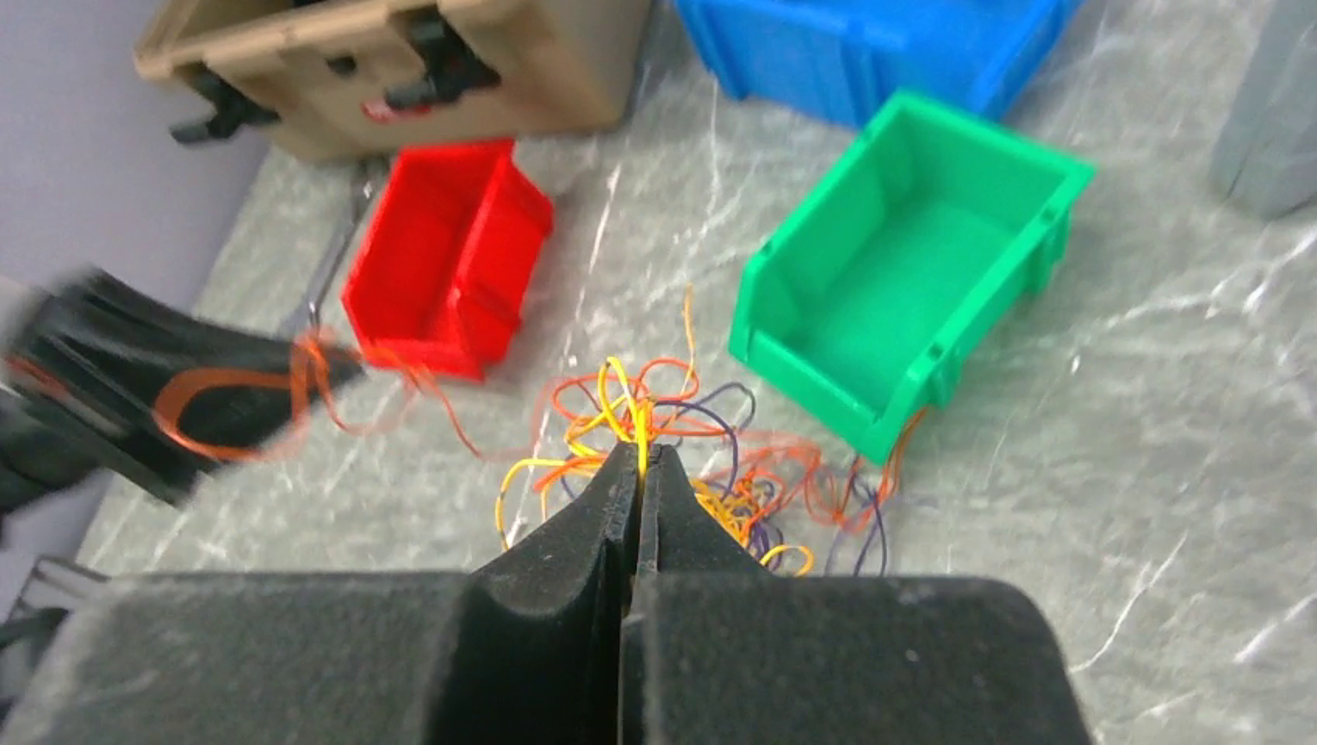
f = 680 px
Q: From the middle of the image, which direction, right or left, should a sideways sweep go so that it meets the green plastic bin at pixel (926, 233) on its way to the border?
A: right
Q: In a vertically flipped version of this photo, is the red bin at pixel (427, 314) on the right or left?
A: left
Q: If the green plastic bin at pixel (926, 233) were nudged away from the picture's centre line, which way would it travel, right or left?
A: right
